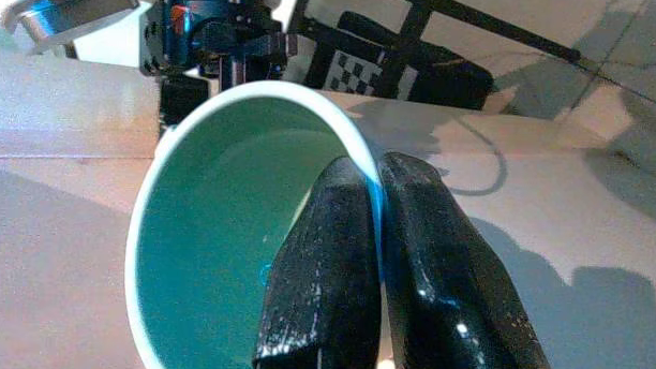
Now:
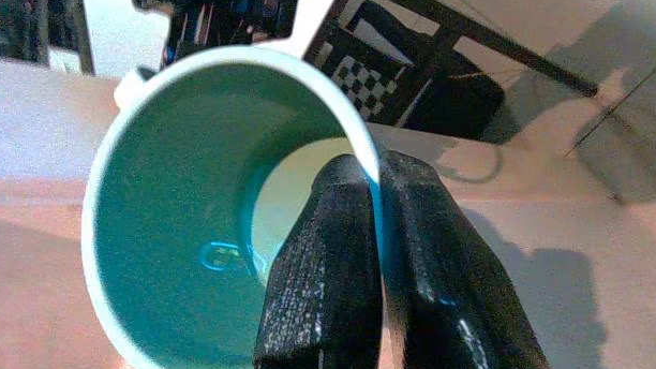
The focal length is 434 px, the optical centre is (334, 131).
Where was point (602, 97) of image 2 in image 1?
[586, 58]
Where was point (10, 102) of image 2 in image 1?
[18, 79]
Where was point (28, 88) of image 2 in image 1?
[33, 70]
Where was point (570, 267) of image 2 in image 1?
[575, 203]
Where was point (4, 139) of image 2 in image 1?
[16, 103]
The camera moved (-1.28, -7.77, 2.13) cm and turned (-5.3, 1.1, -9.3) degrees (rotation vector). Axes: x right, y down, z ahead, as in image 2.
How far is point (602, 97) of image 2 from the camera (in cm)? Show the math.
Match in image 1: (586, 58)
Lens distortion: small
With the camera's turn undone = (586, 58) rotated by (5.3, -1.1, 9.3) degrees = (591, 59)
Shift in y = 59 - 97 = -38 px
Pixels from centre = 59 - 131 = -72 px
Depth = (focal length * move down - pixels from centre * move ahead) / shift = (434 * (-7.77) - (-72) * 2.13) / (-38) = (-3372.18 - (-153.36)) / (-38) = -3218.82 / (-38) = 84.7 cm
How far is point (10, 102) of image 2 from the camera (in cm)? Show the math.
Match in image 1: (18, 79)
Lens distortion: small
With the camera's turn undone = (18, 79) rotated by (5.3, -1.1, 9.3) degrees = (15, -16)
Shift in y = -16 - 102 = -118 px
Pixels from centre = -16 - 131 = -147 px
Depth = (focal length * move down - pixels from centre * move ahead) / shift = (434 * (-7.77) - (-147) * 2.13) / (-118) = (-3372.18 - (-313.11)) / (-118) = -3059.07 / (-118) = 25.9 cm
